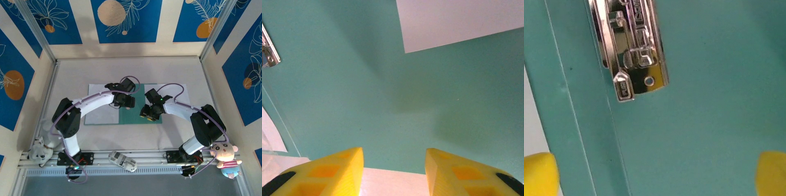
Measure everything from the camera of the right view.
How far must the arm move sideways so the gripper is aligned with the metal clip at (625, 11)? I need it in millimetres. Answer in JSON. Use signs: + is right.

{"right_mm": -16}

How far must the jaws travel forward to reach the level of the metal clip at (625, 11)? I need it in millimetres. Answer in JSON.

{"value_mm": 80}

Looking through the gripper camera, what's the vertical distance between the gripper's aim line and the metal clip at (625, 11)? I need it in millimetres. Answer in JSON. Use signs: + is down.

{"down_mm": -26}

